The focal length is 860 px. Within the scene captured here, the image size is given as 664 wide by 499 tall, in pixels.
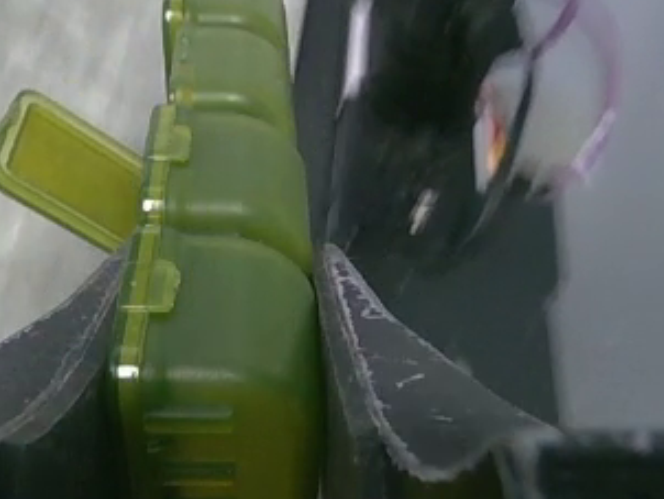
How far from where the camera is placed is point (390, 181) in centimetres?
47.8

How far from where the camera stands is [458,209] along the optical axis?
473 mm

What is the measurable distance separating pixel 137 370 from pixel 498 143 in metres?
0.441

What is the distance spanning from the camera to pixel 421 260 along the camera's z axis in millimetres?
456

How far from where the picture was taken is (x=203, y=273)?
105 millimetres

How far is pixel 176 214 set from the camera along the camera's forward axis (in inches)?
4.43

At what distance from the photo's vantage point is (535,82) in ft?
1.814

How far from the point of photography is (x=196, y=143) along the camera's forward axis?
0.401ft

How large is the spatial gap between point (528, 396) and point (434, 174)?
0.436 feet

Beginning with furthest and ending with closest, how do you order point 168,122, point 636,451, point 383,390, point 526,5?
point 526,5, point 168,122, point 383,390, point 636,451

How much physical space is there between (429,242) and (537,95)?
15.0 cm

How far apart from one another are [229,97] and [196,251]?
0.034m

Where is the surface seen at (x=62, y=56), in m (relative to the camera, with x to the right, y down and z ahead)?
(-0.169, -0.121, 0.523)

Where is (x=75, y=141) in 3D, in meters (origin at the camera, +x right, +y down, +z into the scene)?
(-0.048, -0.020, 0.157)

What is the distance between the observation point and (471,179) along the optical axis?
48.8 cm

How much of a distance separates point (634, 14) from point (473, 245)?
0.260m

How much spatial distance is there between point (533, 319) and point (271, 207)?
0.346 metres

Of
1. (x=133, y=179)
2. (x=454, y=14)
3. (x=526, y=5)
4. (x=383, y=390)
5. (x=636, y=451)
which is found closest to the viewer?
(x=636, y=451)

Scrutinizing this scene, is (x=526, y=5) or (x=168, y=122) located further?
(x=526, y=5)

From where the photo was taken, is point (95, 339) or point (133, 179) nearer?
point (95, 339)

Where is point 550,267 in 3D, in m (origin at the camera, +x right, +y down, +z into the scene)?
(0.114, 0.008, 0.464)

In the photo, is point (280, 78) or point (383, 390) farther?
point (280, 78)

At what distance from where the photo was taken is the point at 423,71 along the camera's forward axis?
0.458 m
